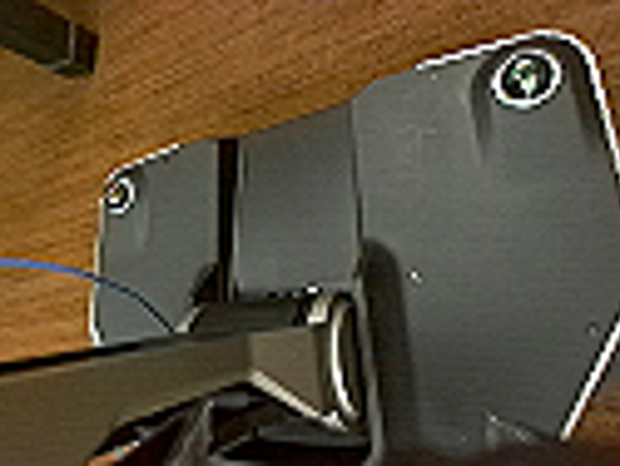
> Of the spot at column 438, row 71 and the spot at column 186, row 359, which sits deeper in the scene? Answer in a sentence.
Seen from the camera, of the spot at column 438, row 71 and the spot at column 186, row 359 the further one is the spot at column 438, row 71.
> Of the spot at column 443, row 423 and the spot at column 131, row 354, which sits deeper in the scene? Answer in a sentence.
Seen from the camera, of the spot at column 443, row 423 and the spot at column 131, row 354 the further one is the spot at column 443, row 423.
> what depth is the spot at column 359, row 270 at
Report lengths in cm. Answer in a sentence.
The camera depth at the spot at column 359, row 270 is 43.1 cm.
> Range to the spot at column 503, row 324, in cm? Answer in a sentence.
The spot at column 503, row 324 sits 40.6 cm from the camera.
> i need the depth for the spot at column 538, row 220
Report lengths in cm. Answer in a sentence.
The camera is separated from the spot at column 538, row 220 by 41.3 cm.
